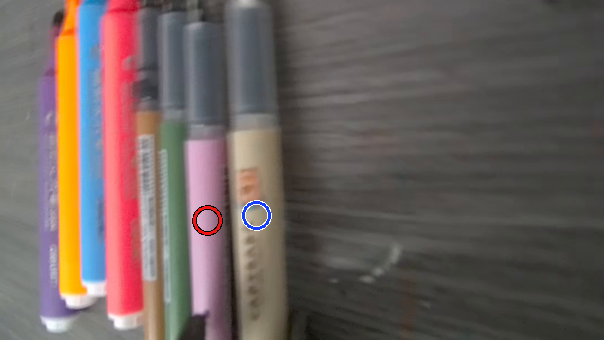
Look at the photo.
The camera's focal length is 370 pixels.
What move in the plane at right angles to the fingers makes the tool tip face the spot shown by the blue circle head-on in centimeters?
0.2 to the right; 2.9 up
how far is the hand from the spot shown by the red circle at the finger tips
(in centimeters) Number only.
2.8
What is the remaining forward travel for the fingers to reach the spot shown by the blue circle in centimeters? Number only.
0.7
